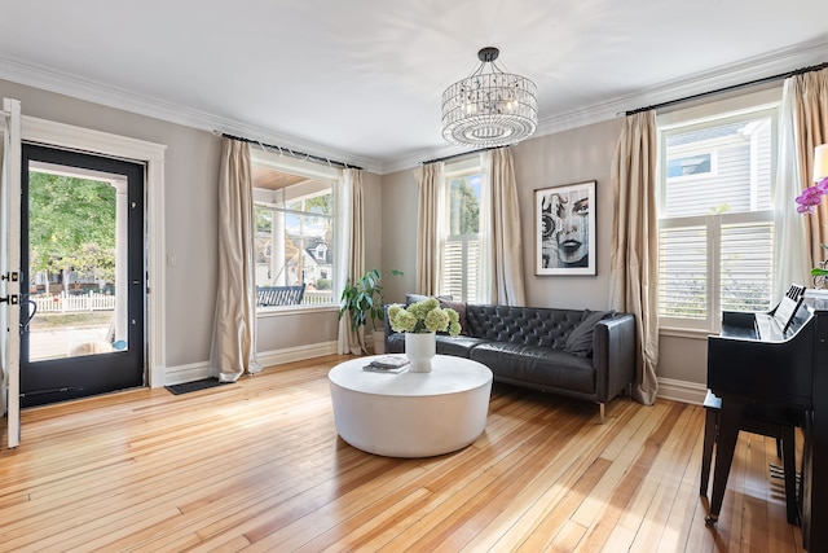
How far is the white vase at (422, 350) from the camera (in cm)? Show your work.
Endpoints: (420, 332), (420, 373)
Actual size ~ 28.9 cm
Size in pixels = 373 - 332 = 41 px
Focal length ~ 390 px
Depth = focal length * actual size / size in pixels = 390 * 28.9 / 41 = 274.9 cm
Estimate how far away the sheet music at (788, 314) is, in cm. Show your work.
Endpoints: (798, 301), (780, 332)
Actual size ~ 19.7 cm
Size in pixels = sqrt((798 - 780)**2 + (332 - 301)**2) = 36 px
Depth = focal length * actual size / size in pixels = 390 * 19.7 / 36 = 213.4 cm
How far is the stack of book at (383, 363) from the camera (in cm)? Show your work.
Endpoints: (363, 365), (409, 365)
Actual size ~ 34.0 cm
Size in pixels = 409 - 363 = 46 px
Depth = focal length * actual size / size in pixels = 390 * 34.0 / 46 = 288.3 cm
